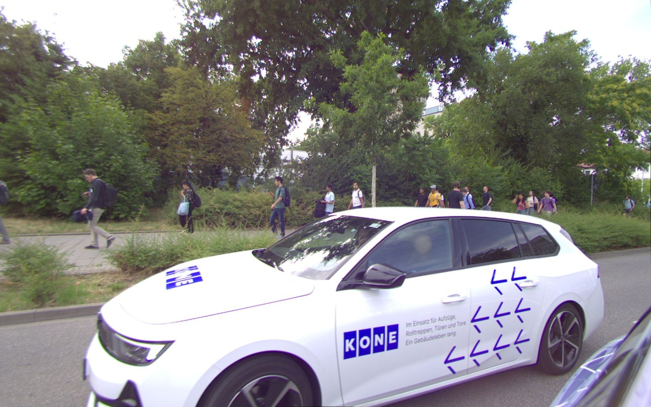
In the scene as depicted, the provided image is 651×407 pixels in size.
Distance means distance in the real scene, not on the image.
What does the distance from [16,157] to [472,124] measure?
84.8ft

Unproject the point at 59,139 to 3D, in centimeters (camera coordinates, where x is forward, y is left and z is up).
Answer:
(1104, 857, 189)

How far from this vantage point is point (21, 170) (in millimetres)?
12522

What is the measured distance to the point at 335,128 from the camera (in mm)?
7270

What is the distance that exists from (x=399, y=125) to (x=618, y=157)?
22.5m

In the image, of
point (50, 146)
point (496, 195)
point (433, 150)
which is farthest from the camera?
point (496, 195)

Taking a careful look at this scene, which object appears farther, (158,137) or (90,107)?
(158,137)

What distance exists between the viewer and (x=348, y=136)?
24.7ft

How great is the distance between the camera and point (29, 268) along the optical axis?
4.48 meters

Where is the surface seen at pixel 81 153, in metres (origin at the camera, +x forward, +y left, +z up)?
(11.75, 8.38, 1.55)

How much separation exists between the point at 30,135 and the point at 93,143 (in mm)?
1740

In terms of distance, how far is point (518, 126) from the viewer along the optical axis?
21520 mm

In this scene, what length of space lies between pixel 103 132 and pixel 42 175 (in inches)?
89.3

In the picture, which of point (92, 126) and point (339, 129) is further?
point (92, 126)

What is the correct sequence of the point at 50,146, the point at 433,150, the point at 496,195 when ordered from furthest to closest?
the point at 496,195 > the point at 433,150 > the point at 50,146

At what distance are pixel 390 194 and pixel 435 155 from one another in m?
3.91

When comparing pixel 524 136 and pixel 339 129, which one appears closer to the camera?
pixel 339 129

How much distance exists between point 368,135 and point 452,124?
44.3 metres

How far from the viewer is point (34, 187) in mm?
12026

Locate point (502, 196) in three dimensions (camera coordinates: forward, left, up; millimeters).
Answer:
(17509, -9439, 157)

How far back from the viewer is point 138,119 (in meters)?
16.8

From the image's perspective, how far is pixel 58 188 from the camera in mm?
11329

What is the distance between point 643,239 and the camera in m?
10.7
